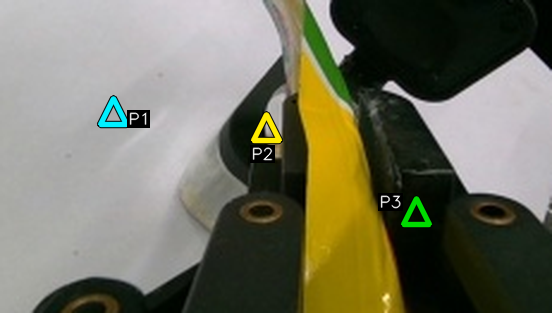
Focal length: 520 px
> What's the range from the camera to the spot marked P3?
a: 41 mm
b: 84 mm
b
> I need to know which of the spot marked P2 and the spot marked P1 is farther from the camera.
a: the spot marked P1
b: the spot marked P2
a
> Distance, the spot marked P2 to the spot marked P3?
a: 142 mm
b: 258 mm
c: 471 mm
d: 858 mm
a
